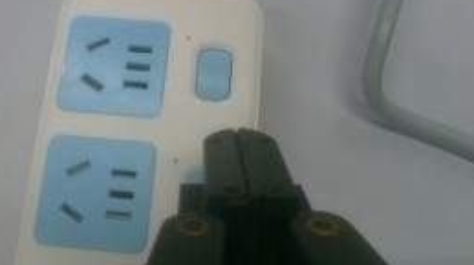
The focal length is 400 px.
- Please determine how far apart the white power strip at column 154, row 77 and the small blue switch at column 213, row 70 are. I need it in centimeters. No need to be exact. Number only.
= 2
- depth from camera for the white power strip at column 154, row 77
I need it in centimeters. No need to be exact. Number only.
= 13
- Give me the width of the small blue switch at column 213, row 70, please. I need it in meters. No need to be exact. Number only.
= 0.01
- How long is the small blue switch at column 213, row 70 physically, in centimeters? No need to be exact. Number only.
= 2
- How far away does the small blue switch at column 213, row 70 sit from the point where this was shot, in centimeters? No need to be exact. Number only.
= 13
